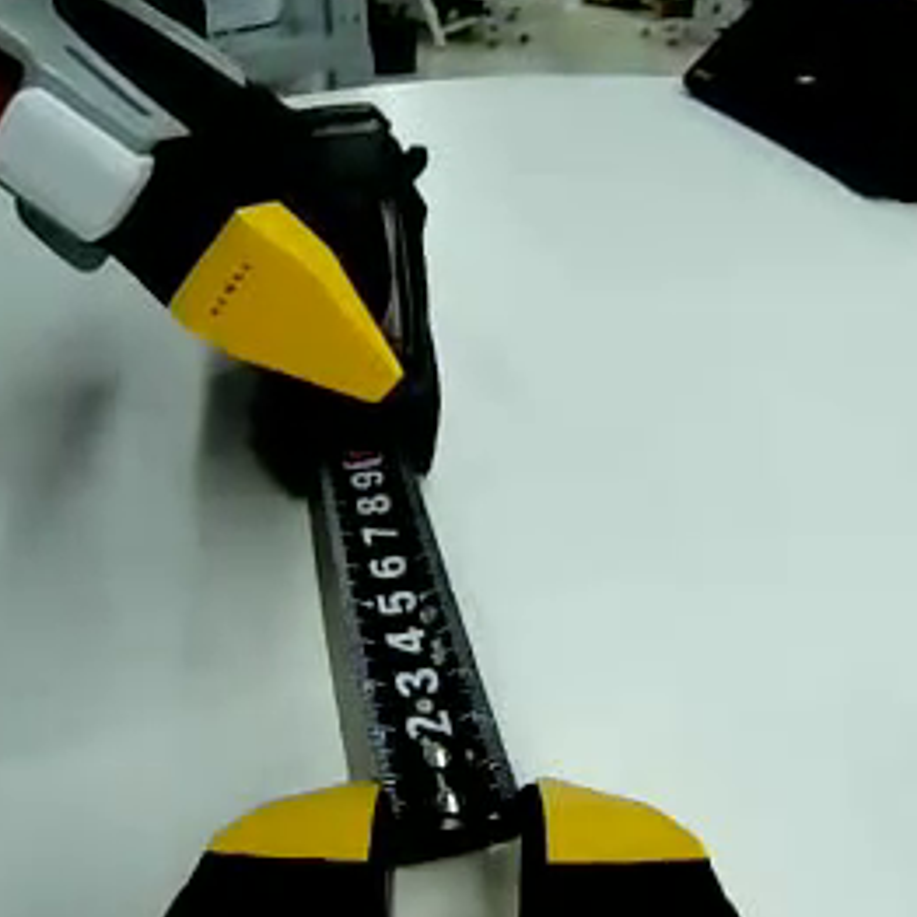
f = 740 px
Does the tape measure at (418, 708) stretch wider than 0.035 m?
nope

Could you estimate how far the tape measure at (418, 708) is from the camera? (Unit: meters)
around 0.123 m

